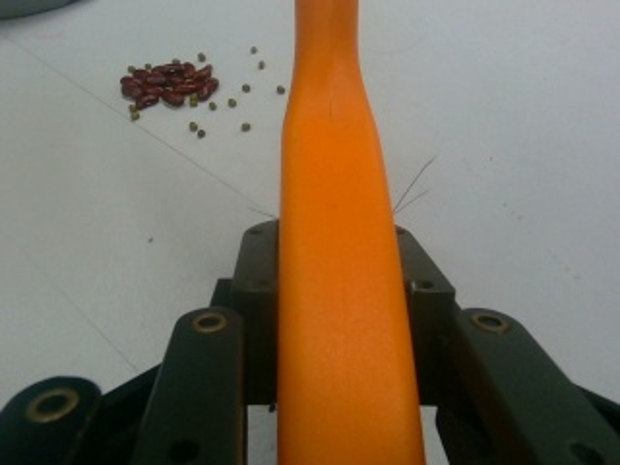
(1) What distance is the brush handle at pixel (341,241) from the camera at?
Solution: The brush handle at pixel (341,241) lies at roughly 83 millimetres from the camera.
(2) Who's farther from the camera here, the point at (566,66) or the point at (351,177)?
Solution: In this photo, of the point at (566,66) and the point at (351,177), the more distant one is the point at (566,66).
(3) I want to know how far the point at (202,154) is from the camera.
Solution: The z-distance from the camera to the point at (202,154) is 229 millimetres.
(4) What is the Euclidean distance between the brush handle at pixel (341,241) and the point at (217,183)?
Solution: The vector from the brush handle at pixel (341,241) to the point at (217,183) has a length of 150 millimetres.
(5) Can you tell how far the point at (539,68) is from the camera?
Solution: The distance between the lens and the point at (539,68) is 262 millimetres.
(6) Report the depth value at the point at (217,183).
Solution: The point at (217,183) is at a depth of 219 millimetres.
(7) At what distance from the camera does the point at (562,41) appear?
Solution: The estimated depth of the point at (562,41) from the camera is 276 millimetres.
(8) is the point at (491,121) closer than 110 millimetres to the camera
(yes/no)
Solution: No.
